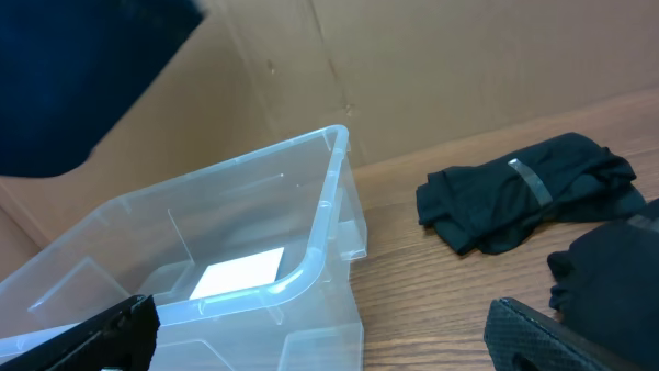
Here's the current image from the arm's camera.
how far is it pixel (384, 69) to pixel (179, 202)
1: 6.2 centimetres
2: 20.5 centimetres
3: 11.3 centimetres
4: 37.3 centimetres
4: 37.3 centimetres
Could you estimate how far pixel (602, 351) is from the camera?
1: 3.1 centimetres
2: 6.4 centimetres
2: 6.4 centimetres
When you look at this picture and think about how far things are from the camera, which would you say is nearer, pixel (384, 69) or pixel (594, 306)?
1: pixel (384, 69)
2: pixel (594, 306)
2: pixel (594, 306)
Is the camera closer to pixel (179, 202) than to pixel (171, 149)?
1: No
2: Yes
2: Yes
Distance from pixel (602, 351) to pixel (171, 149)?
1: 150.2 centimetres
2: 620.3 centimetres
3: 305.2 centimetres
4: 73.9 centimetres
4: 73.9 centimetres
Where along the depth axis is pixel (507, 147), counting from the camera?
1: 51.8 centimetres
2: 29.1 centimetres
1: 51.8 centimetres
